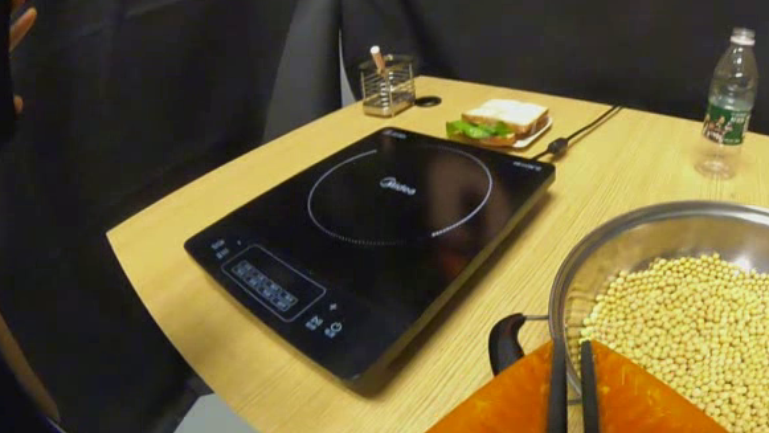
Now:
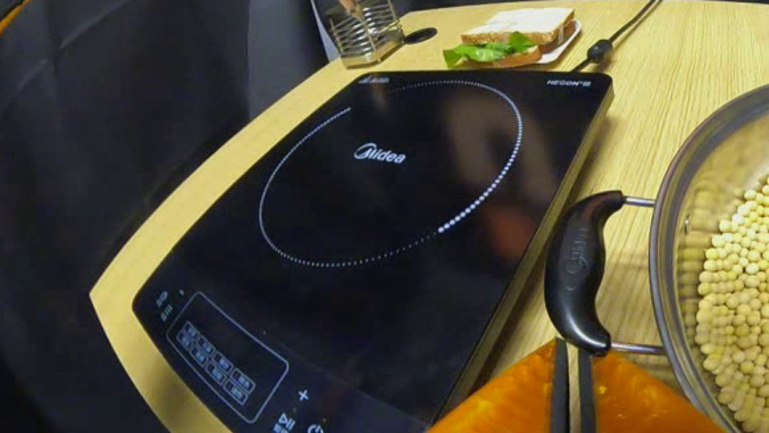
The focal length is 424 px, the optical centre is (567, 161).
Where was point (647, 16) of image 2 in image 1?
[603, 122]
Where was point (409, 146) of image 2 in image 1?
[414, 185]
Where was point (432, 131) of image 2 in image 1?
[420, 181]
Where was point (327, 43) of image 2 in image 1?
[345, 87]
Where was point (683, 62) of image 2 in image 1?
[615, 164]
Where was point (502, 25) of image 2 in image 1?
[492, 112]
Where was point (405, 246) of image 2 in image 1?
[407, 240]
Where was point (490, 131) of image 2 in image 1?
[464, 189]
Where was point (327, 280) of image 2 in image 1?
[356, 250]
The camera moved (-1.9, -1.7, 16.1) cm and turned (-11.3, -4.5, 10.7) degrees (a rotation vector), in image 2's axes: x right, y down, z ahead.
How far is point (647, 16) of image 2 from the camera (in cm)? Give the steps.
In image 1: (603, 122)
Lens distortion: too large to triangulate
Depth ≈ 53.2 cm
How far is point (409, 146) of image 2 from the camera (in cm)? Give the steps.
In image 1: (414, 185)
Lens distortion: too large to triangulate
Depth ≈ 25.6 cm
